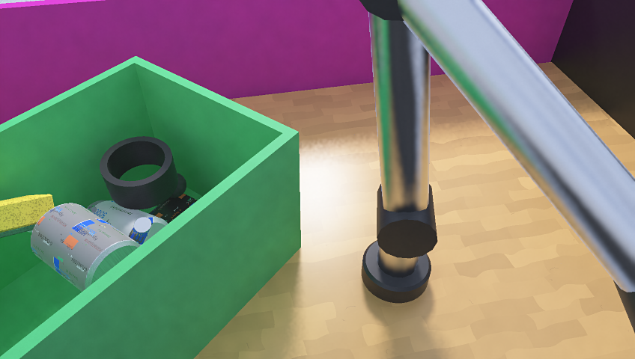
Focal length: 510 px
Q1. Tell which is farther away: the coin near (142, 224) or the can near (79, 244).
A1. The coin

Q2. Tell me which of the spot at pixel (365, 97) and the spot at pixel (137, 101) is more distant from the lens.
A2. The spot at pixel (365, 97)

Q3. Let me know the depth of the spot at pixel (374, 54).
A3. Approximately 47.4 centimeters

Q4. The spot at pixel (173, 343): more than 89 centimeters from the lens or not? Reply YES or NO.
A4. NO

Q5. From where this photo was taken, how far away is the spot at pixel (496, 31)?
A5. Approximately 38.1 centimeters

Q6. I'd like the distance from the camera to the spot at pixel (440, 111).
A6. Approximately 101.9 centimeters

